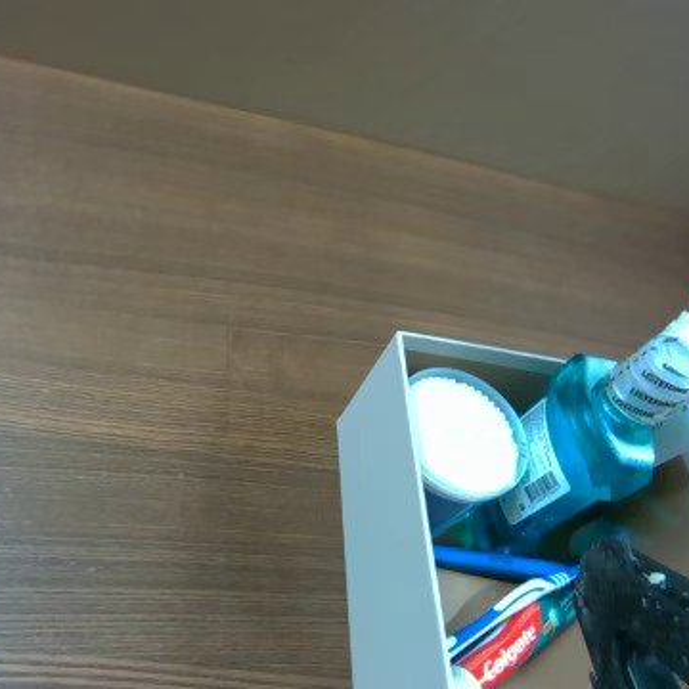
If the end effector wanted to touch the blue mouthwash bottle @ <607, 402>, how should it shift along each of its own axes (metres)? Right 0.167m / down 0.093m / forward 0.202m
